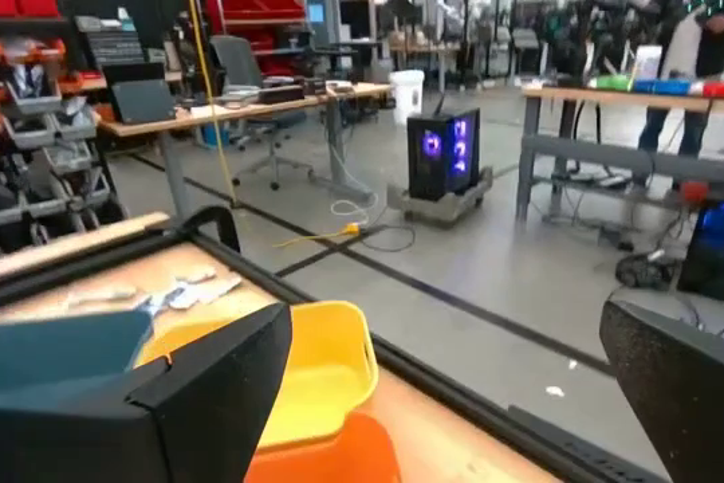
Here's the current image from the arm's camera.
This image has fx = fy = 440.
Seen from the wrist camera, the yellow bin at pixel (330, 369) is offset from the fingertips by 4 in left.
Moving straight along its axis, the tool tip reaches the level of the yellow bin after 12 in.
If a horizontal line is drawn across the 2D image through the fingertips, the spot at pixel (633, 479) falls below it.
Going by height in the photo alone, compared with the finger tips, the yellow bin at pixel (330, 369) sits lower.
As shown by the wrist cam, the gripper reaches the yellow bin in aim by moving down.
